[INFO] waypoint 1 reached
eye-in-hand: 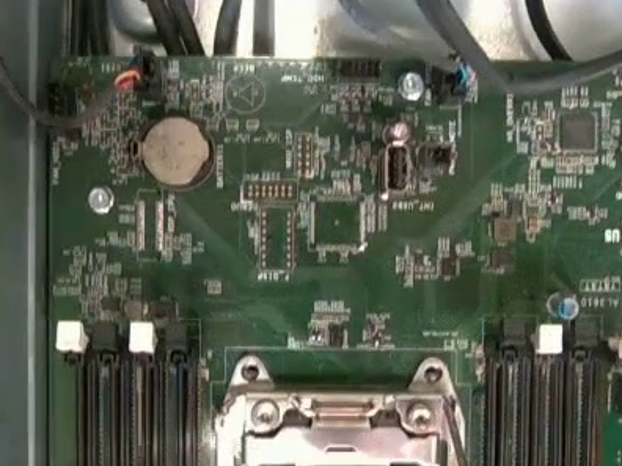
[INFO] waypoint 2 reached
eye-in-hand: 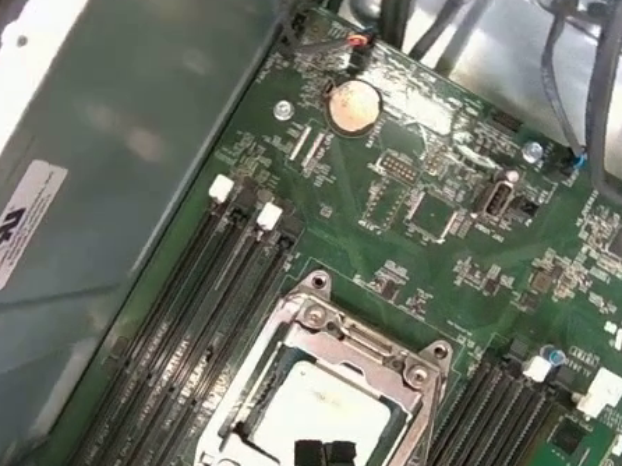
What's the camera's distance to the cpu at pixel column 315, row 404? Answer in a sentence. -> The cpu at pixel column 315, row 404 lies at roughly 0.210 m from the camera.
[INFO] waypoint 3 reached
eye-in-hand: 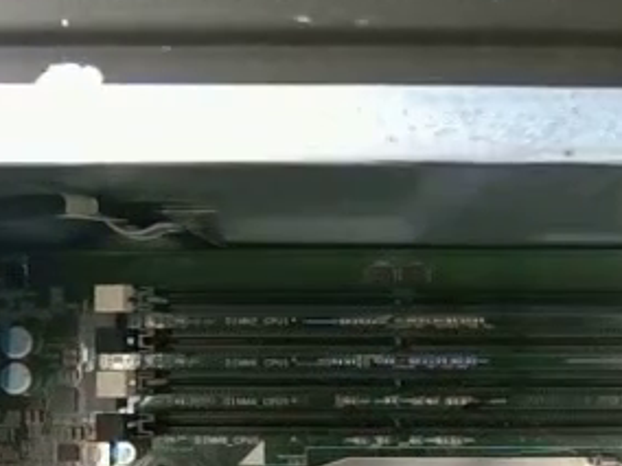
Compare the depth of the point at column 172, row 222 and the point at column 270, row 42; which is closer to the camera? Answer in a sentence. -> Of the point at column 172, row 222 and the point at column 270, row 42, the one in front from the camera's view is the point at column 270, row 42.
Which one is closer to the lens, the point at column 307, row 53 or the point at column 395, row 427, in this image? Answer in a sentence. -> Of the two, the point at column 307, row 53 and the point at column 395, row 427, the one nearest the camera is the point at column 307, row 53.
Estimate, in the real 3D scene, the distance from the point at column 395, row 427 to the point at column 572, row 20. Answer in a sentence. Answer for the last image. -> A string stretched from the point at column 395, row 427 to the point at column 572, row 20 would measure 0.157 m.
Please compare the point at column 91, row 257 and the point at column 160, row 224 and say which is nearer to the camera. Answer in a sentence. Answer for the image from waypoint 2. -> Of the point at column 91, row 257 and the point at column 160, row 224, the shallower in depth is the point at column 91, row 257.
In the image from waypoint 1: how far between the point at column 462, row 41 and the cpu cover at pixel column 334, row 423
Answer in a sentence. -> The point at column 462, row 41 and the cpu cover at pixel column 334, row 423 are 0.111 m apart.
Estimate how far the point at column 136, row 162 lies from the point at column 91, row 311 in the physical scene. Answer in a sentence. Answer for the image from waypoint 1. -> Measured point to point, the point at column 91, row 311 and the point at column 136, row 162 are 0.048 m apart.
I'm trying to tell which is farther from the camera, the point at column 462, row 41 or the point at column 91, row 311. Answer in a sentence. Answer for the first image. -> In terms of distance to the camera, between the point at column 462, row 41 and the point at column 91, row 311 the larger belongs to the point at column 91, row 311.
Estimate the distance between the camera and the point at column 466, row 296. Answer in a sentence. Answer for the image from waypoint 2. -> The camera depth at the point at column 466, row 296 is 0.222 m.
